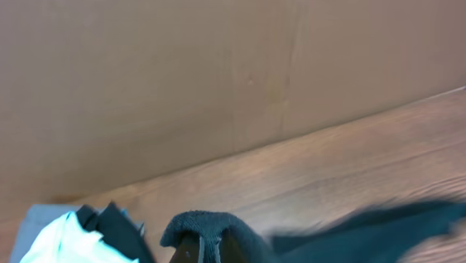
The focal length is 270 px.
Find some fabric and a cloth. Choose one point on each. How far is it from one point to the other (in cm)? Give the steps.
Fabric: at (109, 223), depth ≈ 53.9 cm
Cloth: at (69, 261), depth ≈ 46.8 cm
Gap across the image ≈ 6.3 cm
Depth gap = 53.9 - 46.8 = 7.1 cm
Total distance = √(gap across the image² + depth gap²) = √(6.3² + 7.1²) = 9.5 cm
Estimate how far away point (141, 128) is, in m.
0.601
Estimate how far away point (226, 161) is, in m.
0.764
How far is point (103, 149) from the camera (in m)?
0.614
